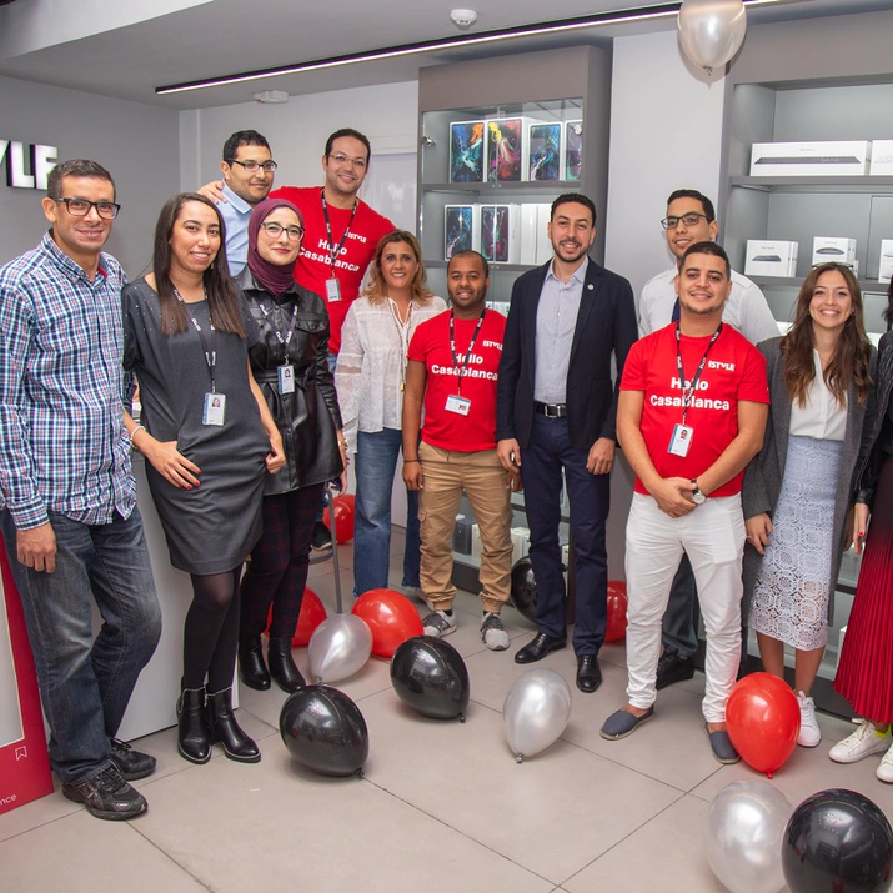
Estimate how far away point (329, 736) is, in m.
2.850
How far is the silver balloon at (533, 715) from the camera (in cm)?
306.6
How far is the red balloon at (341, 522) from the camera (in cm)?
531.6
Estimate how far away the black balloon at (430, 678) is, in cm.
327.9
